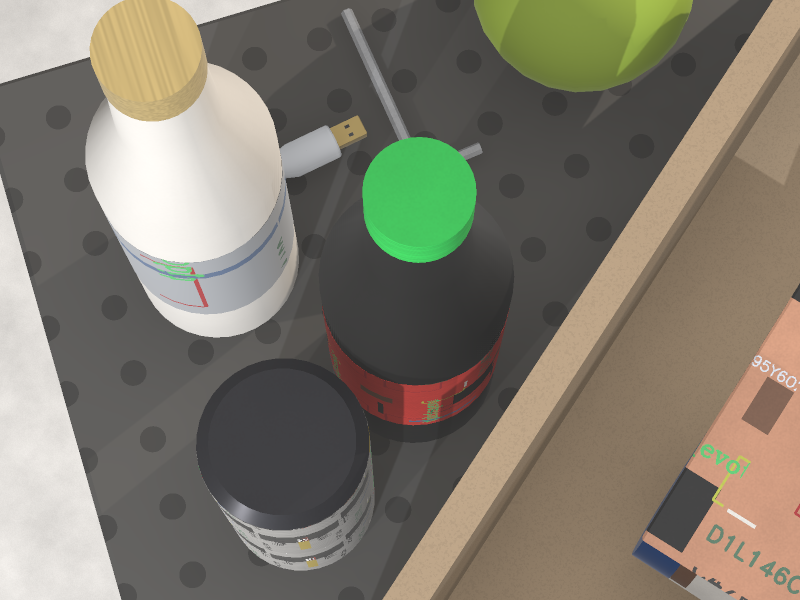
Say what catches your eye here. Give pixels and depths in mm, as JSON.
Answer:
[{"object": "can", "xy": [289, 462], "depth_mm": 622}]

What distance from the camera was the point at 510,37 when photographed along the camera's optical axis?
74.1cm

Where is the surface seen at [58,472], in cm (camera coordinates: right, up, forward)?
(-27.0, -13.6, 162.4)

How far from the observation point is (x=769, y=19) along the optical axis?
24.23 inches

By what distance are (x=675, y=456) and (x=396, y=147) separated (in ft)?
0.83

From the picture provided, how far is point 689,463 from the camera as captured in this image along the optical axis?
630 millimetres

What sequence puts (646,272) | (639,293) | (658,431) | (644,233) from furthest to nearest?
(658,431), (639,293), (646,272), (644,233)

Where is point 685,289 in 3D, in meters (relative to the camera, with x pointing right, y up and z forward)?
(0.107, 0.004, 0.768)

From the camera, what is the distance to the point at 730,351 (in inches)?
30.04

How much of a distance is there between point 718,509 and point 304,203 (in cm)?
22.5

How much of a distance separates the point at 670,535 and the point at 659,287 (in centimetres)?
15.9

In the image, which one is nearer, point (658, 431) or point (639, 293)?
point (639, 293)

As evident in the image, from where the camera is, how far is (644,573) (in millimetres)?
745

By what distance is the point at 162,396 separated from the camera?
76.2cm

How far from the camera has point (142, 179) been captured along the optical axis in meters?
0.61

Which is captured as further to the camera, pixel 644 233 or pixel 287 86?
pixel 287 86

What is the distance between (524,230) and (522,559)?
0.12 metres

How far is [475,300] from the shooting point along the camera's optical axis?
0.60m
